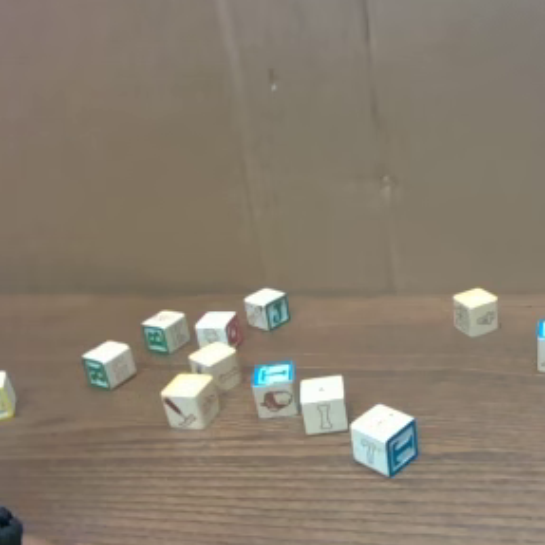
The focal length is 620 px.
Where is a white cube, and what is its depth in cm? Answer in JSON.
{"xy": [321, 392], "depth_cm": 43.7}
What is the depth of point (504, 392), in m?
0.460
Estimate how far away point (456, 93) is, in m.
0.551
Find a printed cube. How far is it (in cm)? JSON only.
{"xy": [384, 426], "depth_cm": 39.0}
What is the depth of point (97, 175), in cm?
71.2
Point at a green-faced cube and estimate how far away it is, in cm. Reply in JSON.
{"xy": [166, 329], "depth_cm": 57.5}
